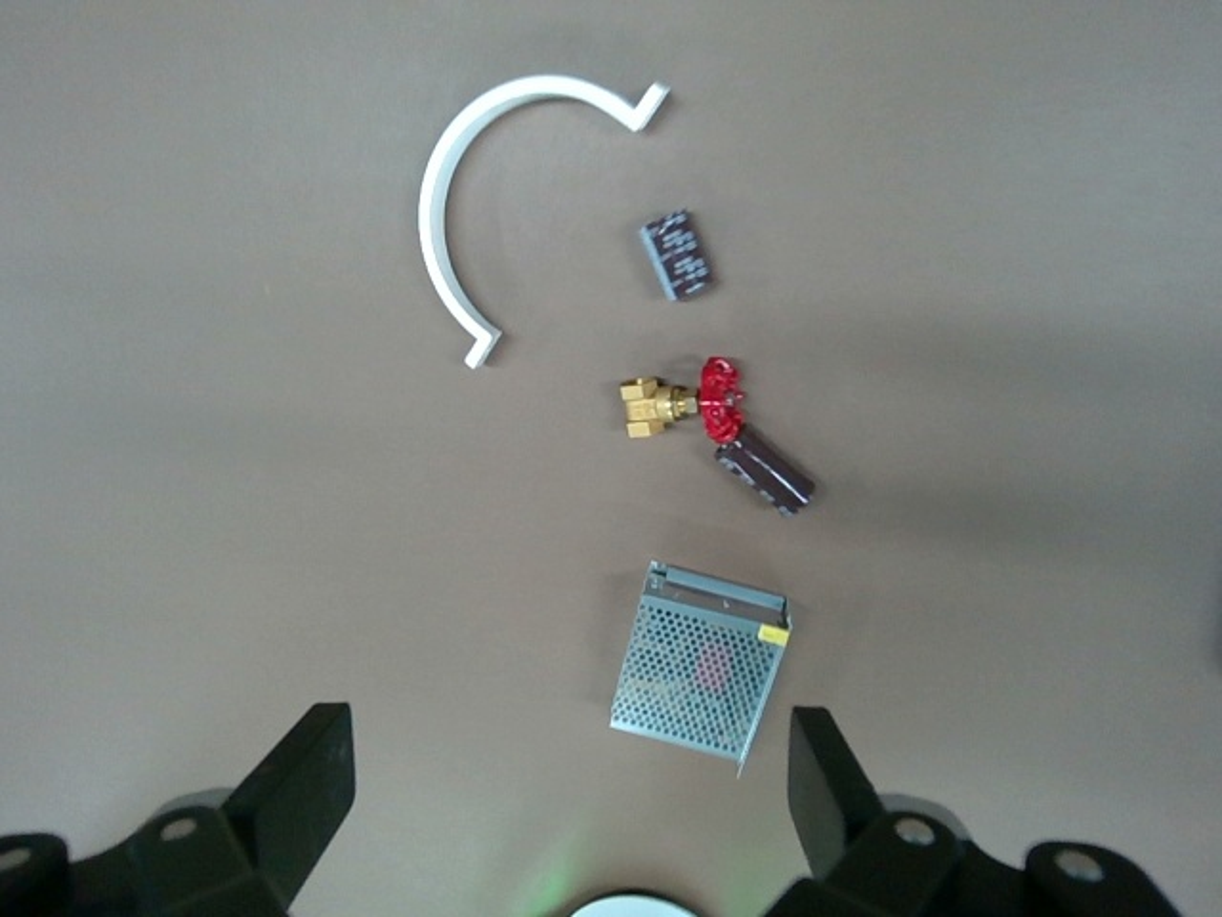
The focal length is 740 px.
Question: Give your best guess for how wide the small dark patterned block seen at <673, 243> is. No need to be exact.
Answer: 3 cm

Question: i need the depth for the white curved clip
No need to be exact.
Answer: 42 cm

Question: I'd like the real length of the small dark patterned block seen at <673, 243>, please. No need to be exact.
Answer: 5 cm

